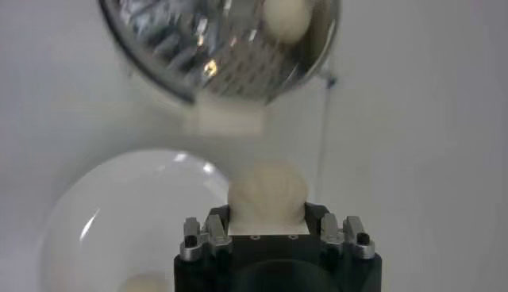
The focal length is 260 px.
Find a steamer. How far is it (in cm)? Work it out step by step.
Position in the image: (209, 56)
Edges: (123, 51), (328, 51)
Size in the image = 328 - 123 = 205 px
Actual size ≈ 24.8 cm
Distance = focal length × actual size / size in the image = 260 × 24.8 / 205 = 31.5 cm
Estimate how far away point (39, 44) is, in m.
0.389
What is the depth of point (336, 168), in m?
0.607
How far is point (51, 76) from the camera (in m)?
0.393
